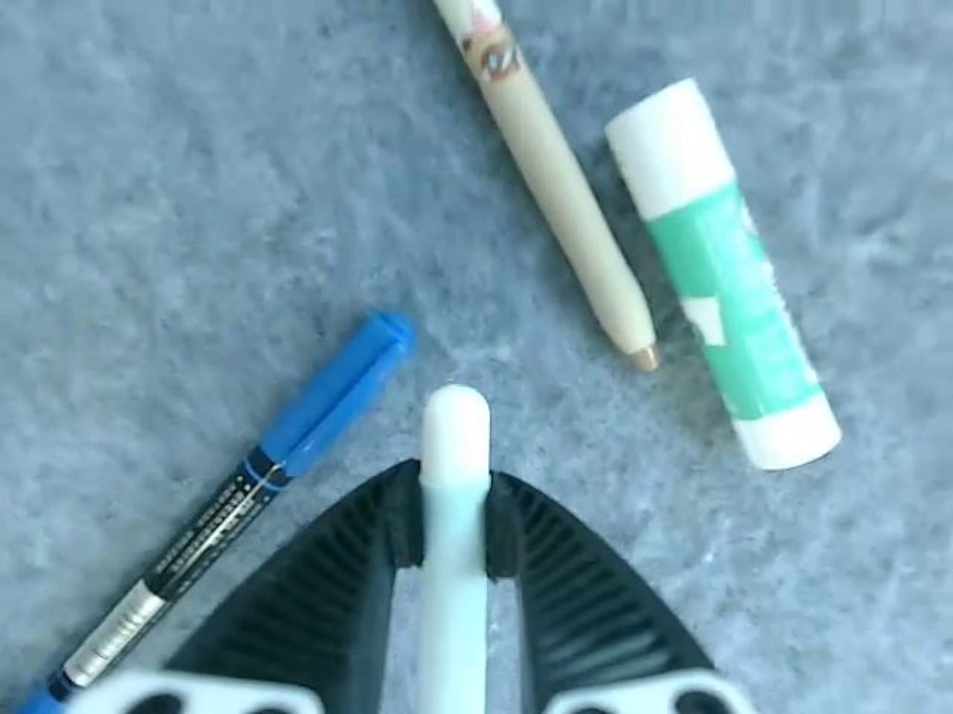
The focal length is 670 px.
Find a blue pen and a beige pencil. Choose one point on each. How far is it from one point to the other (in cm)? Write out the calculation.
Blue pen: pixel (276, 484), depth ≈ 14.7 cm
Beige pencil: pixel (556, 171), depth ≈ 14.0 cm
Offset across the image ≈ 9.0 cm
Depth offset = 14.7 - 14.0 = 0.7 cm
Straight-line distance = √(offset across the image² + depth offset²) = √(9.0² + 0.7²) = 9.0 cm
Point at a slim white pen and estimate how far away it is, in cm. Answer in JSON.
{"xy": [454, 433], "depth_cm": 12.2}
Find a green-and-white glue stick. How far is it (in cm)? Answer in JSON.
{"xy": [722, 274], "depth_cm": 13.5}
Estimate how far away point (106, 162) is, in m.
0.14
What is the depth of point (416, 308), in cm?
15.0
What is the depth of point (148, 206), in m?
0.14
